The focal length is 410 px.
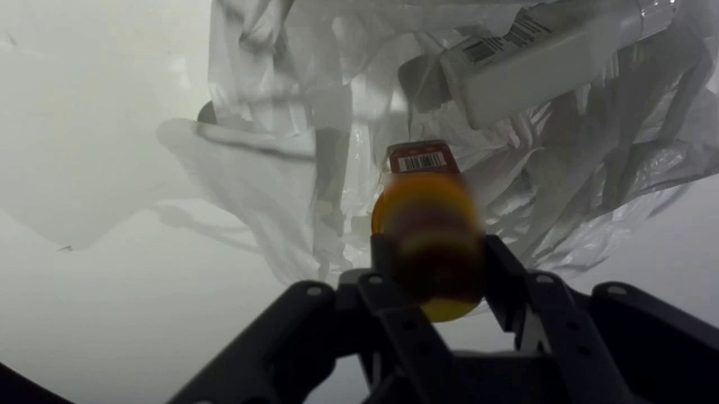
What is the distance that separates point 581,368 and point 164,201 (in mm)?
324

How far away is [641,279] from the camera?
40.6 cm

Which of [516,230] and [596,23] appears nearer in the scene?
[596,23]

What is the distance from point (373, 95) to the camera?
274 millimetres

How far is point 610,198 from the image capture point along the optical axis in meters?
0.290

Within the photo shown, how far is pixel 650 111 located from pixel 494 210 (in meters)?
0.115

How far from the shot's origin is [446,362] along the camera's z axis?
0.275 feet

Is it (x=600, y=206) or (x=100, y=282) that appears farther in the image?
(x=100, y=282)

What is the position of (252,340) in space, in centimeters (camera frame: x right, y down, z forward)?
(-2.6, 3.2, 9.8)

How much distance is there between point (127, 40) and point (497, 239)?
9.77 inches

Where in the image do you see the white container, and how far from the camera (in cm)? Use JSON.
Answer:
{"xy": [537, 76], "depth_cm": 21.2}

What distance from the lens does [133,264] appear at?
375mm

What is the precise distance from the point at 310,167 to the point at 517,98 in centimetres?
14.3

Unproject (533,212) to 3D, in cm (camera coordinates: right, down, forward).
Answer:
(12.7, 0.6, 30.4)

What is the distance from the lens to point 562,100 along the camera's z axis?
26.8cm

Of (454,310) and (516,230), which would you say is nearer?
(454,310)

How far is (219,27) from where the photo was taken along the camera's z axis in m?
0.251

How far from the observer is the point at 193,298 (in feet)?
1.330
